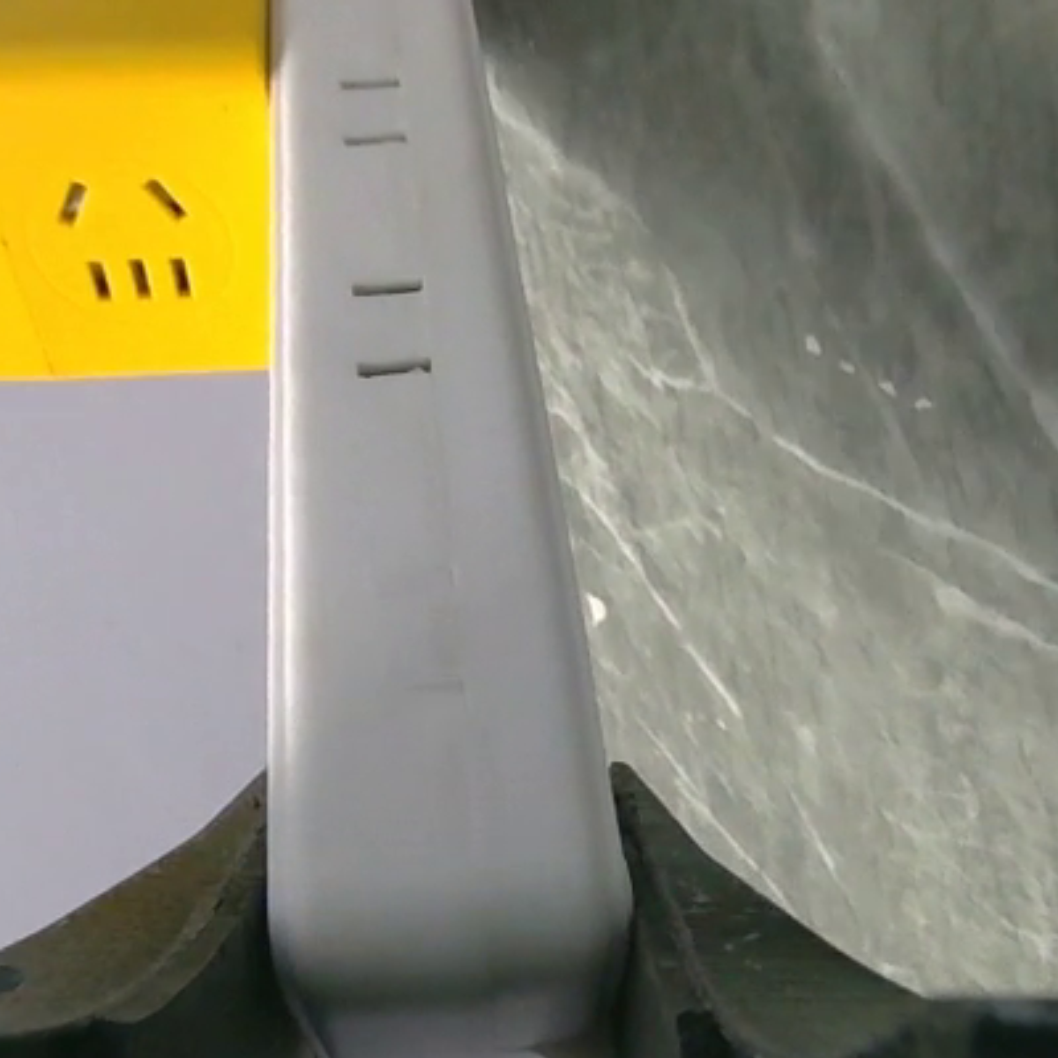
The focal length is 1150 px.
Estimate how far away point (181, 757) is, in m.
0.583
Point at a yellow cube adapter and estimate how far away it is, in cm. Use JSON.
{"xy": [56, 120], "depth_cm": 16.7}
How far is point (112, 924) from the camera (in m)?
0.089
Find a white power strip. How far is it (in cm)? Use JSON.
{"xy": [448, 858], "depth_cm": 10.1}
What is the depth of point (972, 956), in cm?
23.8
